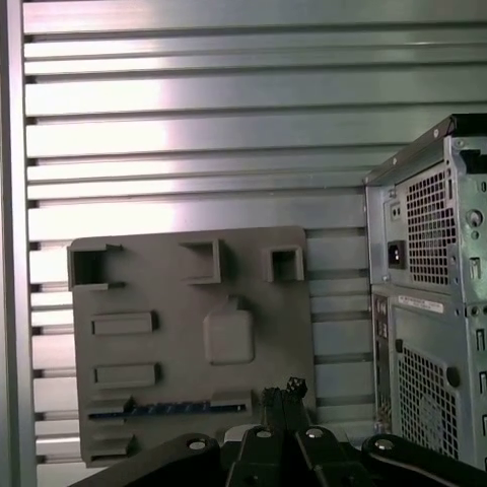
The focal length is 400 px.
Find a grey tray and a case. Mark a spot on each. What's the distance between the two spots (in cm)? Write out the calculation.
Grey tray: pixel (137, 285), depth ~ 37.0 cm
Case: pixel (430, 305), depth ~ 24.9 cm
Gap in the image plane ~ 21.9 cm
Depth gap = 37.0 - 24.9 = 12.1 cm
Straight-line distance = sqrt(gap in the image plane**2 + depth gap**2) = sqrt(21.9**2 + 12.1**2) = 25.0 cm
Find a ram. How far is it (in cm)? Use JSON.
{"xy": [167, 409], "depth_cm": 35.3}
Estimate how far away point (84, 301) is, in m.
0.369
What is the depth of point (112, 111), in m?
0.383
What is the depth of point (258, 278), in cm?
37.4
